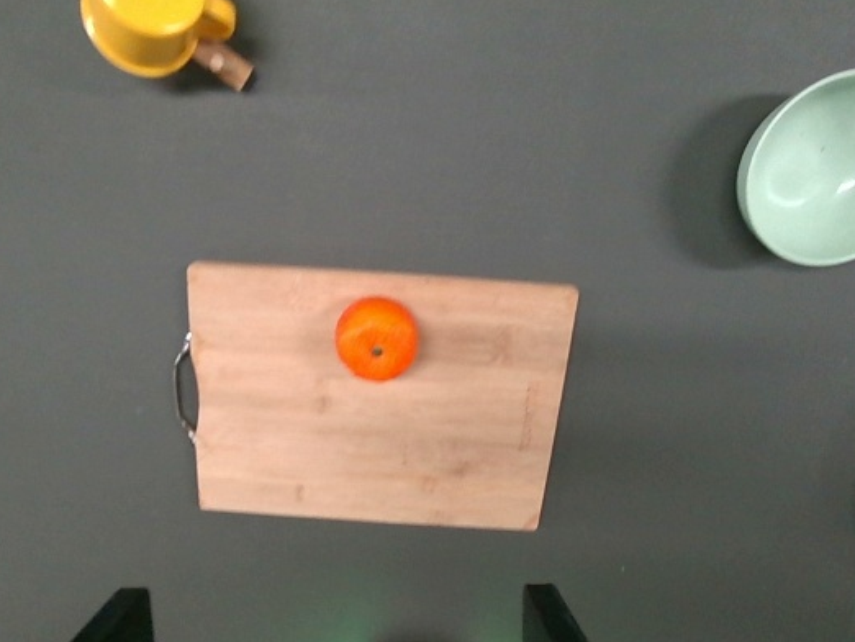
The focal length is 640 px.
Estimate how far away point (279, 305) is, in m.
0.542
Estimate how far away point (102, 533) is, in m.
0.642
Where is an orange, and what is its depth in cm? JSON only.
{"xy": [377, 331], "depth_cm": 49.2}
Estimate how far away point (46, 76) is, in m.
0.494
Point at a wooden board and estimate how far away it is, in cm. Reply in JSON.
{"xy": [446, 444], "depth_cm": 58.5}
